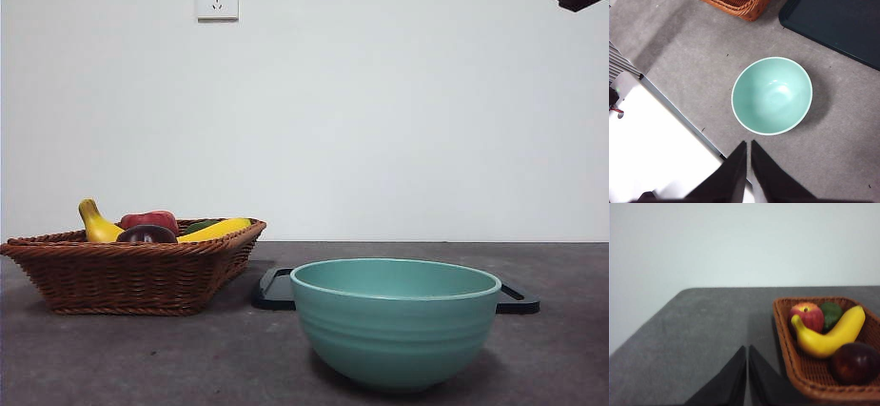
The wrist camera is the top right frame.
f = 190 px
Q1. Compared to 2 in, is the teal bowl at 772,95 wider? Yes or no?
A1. yes

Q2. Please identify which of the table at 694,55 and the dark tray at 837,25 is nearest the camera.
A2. the dark tray

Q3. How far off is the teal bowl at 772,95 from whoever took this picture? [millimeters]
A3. approximately 329 mm

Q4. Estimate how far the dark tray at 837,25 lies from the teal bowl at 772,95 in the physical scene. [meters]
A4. approximately 0.163 m

